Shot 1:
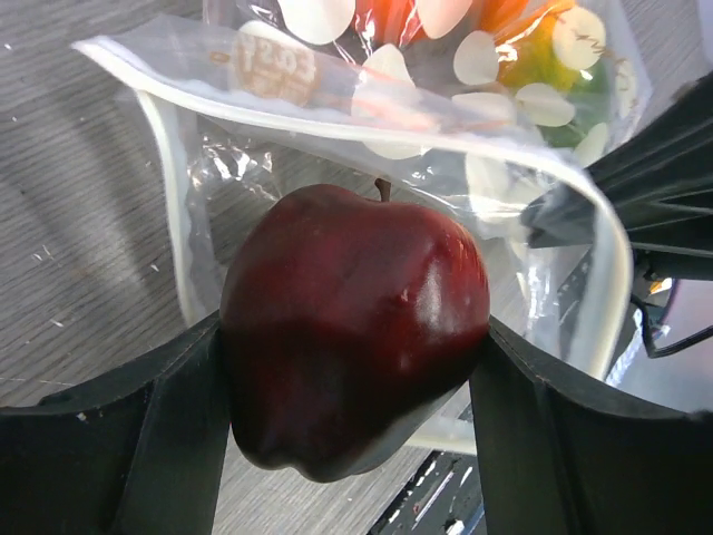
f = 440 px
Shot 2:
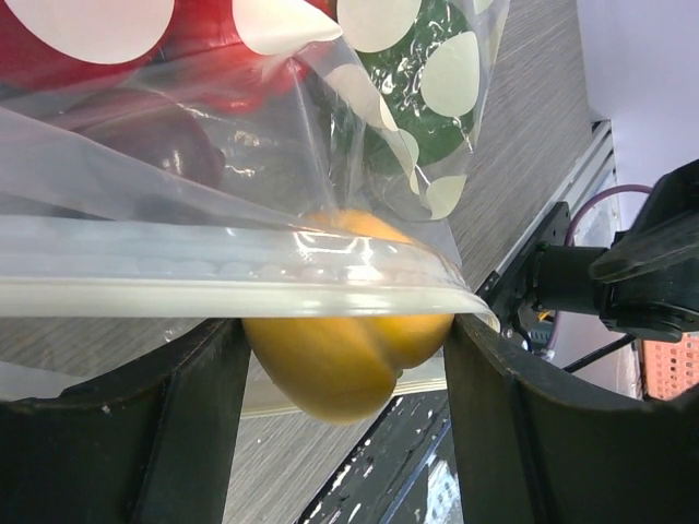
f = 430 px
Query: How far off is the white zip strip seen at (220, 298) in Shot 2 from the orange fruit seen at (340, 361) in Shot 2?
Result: 40 millimetres
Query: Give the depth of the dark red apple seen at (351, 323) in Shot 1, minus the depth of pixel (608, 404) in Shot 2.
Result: 36 millimetres
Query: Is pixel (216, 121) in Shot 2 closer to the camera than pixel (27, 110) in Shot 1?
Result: nope
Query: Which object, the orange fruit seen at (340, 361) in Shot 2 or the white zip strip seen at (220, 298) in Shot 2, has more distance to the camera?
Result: the orange fruit
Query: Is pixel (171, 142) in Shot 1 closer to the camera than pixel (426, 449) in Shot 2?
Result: yep
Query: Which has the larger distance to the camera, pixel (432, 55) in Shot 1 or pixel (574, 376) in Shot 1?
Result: pixel (432, 55) in Shot 1
